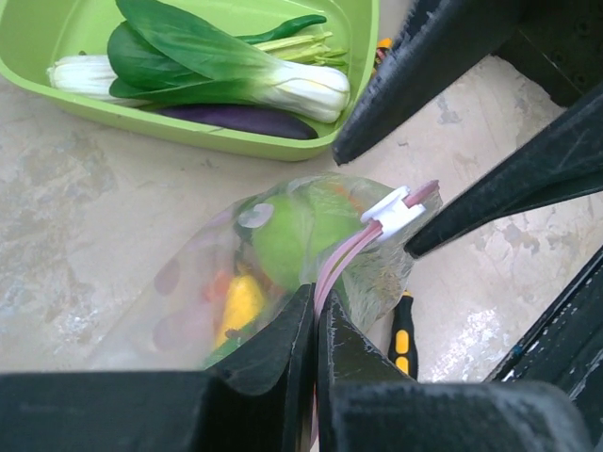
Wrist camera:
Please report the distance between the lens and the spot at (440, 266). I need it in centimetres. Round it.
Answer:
44 centimetres or so.
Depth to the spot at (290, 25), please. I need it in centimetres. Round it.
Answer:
The depth is 50 centimetres.
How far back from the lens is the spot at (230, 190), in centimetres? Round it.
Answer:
Approximately 45 centimetres.
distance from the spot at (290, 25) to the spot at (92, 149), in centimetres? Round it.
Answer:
I'd say 27 centimetres.
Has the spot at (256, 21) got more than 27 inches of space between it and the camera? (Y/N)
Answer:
N
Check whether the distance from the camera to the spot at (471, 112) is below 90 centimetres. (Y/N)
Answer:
Y
